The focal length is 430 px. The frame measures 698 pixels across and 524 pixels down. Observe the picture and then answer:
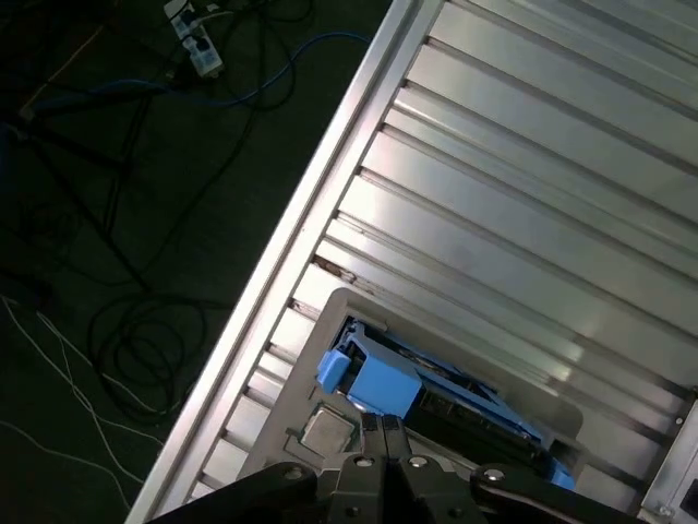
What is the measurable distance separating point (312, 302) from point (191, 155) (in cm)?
100.8

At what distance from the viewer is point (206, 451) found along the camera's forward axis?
348mm

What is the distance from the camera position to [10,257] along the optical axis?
1225 mm

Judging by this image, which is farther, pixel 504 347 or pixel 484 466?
pixel 504 347

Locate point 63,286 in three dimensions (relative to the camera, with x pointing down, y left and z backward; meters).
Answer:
(0.053, 0.813, -1.217)

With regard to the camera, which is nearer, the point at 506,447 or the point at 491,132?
the point at 506,447

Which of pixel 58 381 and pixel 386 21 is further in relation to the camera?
pixel 58 381

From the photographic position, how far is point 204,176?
3.934 feet

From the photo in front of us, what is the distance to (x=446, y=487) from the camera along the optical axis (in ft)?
0.316

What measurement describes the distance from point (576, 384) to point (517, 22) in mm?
293

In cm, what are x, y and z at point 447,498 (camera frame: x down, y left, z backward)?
(4.9, -2.1, -9.1)

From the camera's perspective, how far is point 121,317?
1211 millimetres

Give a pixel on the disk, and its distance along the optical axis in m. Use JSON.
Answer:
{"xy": [377, 382], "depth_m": 0.185}

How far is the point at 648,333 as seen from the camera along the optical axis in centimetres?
33.4

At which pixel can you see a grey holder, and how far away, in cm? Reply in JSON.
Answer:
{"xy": [327, 430], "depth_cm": 32.4}

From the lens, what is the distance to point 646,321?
1.098ft

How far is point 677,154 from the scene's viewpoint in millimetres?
336

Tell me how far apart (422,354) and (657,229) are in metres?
0.211

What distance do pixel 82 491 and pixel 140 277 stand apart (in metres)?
0.646
